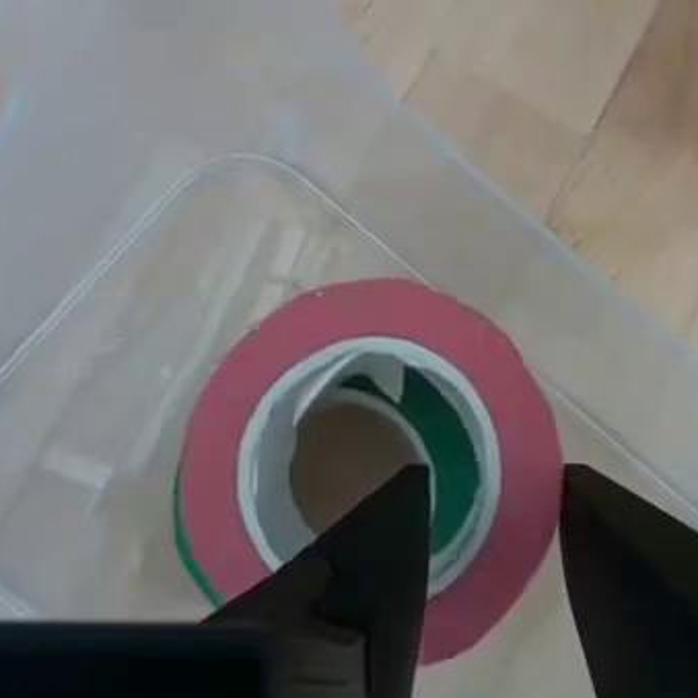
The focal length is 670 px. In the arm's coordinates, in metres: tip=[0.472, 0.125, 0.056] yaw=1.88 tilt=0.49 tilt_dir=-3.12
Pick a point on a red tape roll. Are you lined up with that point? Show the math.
Red tape roll: pixel (283, 392)
Spot straight below the gripper: (491, 494)
Error right in the image ≈ -0.034 m
Error up in the image ≈ 0.016 m
Image right, in the arm's axes = (cos(yaw), sin(yaw)) = (cos(1.88), sin(1.88)) = (-0.304, 0.953)
Image up, in the arm's axes = (-sin(yaw), cos(yaw)) = (-0.953, -0.304)
Move = error right × image right + error up × image up = -0.034 × (-0.304, 0.953) + 0.016 × (-0.953, -0.304) = (-0.005, -0.037) m
Target = tip + move = (0.472, 0.125) + (-0.005, -0.037) = (0.467, 0.088) m
Length of the move = √((-0.005)² + (-0.037)²) = 0.037 m
Lined up (within 0.02 m)? 0.037 ≥ 0.02, so no
